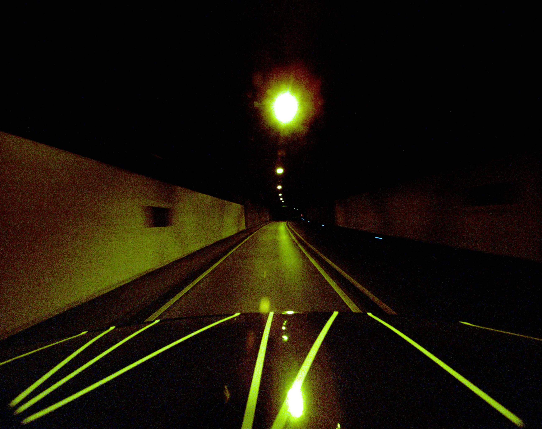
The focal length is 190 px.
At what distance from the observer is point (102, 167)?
3.89 meters

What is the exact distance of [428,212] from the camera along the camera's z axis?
7.61 m

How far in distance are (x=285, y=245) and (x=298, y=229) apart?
1022 cm

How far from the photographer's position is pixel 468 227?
19.9 ft

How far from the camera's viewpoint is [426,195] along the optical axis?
301 inches

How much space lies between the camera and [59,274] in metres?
3.00

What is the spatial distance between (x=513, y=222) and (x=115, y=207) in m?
9.66

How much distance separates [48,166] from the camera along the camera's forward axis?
295cm

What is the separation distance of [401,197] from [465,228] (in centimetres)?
329

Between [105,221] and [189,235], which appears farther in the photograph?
[189,235]

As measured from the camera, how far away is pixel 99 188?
150 inches

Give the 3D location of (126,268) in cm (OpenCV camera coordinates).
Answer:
(-330, 117, 432)

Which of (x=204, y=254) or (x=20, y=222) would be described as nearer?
(x=20, y=222)

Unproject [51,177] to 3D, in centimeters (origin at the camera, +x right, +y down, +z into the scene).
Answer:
(-346, -62, 298)

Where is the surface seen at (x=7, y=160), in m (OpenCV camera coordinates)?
(-3.45, -0.73, 2.48)

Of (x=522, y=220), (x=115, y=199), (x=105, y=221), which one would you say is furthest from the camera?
(x=522, y=220)

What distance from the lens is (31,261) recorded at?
8.74 ft

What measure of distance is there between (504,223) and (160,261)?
956 cm

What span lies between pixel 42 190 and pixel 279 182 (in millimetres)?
15592

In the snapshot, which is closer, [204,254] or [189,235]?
[189,235]

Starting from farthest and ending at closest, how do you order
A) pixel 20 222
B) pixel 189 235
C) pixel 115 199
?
1. pixel 189 235
2. pixel 115 199
3. pixel 20 222

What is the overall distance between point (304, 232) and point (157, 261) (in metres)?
13.3

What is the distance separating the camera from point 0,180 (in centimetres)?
243
